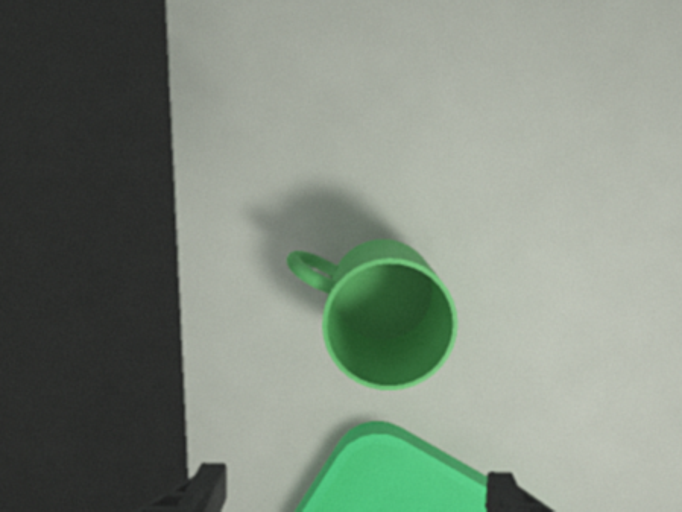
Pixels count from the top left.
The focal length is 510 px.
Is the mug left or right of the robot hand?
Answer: right
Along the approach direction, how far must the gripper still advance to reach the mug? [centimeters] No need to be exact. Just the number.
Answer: 25
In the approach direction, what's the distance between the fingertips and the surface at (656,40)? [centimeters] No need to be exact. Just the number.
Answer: 27
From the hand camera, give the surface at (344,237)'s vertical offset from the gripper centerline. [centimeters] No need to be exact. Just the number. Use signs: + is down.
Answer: -4
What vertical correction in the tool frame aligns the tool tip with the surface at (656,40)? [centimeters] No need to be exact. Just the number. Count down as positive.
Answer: -20
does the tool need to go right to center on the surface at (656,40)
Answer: Yes.
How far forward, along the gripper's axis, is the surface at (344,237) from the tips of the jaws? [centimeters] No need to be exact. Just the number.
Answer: 26
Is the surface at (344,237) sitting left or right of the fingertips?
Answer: left
